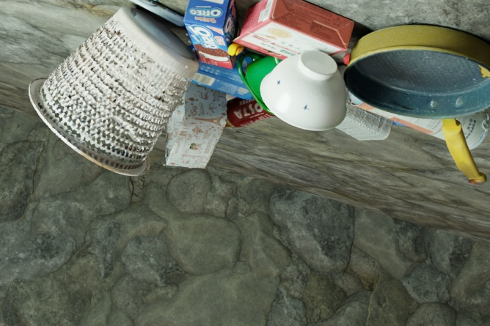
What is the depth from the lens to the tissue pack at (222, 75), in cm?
113.6
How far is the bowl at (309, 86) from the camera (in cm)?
86.4
